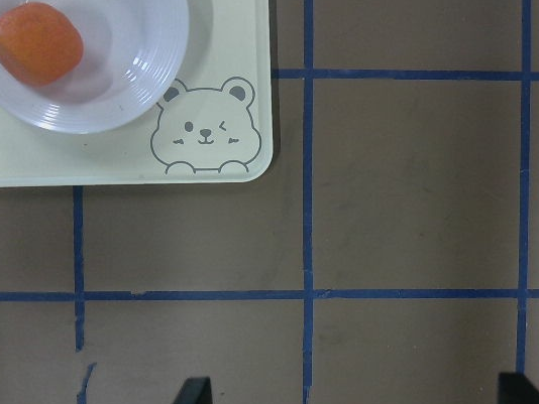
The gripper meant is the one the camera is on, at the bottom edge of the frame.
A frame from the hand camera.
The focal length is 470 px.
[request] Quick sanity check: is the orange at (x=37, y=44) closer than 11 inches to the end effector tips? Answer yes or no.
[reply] no
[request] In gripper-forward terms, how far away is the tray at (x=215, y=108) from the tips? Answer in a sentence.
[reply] Moving straight along its axis, the tool tip reaches the level of the tray at (x=215, y=108) after 356 millimeters.
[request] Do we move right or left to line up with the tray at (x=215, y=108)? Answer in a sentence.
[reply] To reach the tray at (x=215, y=108), the hand has to go left.
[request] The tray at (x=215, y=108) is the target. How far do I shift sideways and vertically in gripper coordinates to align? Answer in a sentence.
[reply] The alignment correction needed for the tray at (x=215, y=108) in the end effector's frame is 121 millimeters to the left and 135 millimeters up.
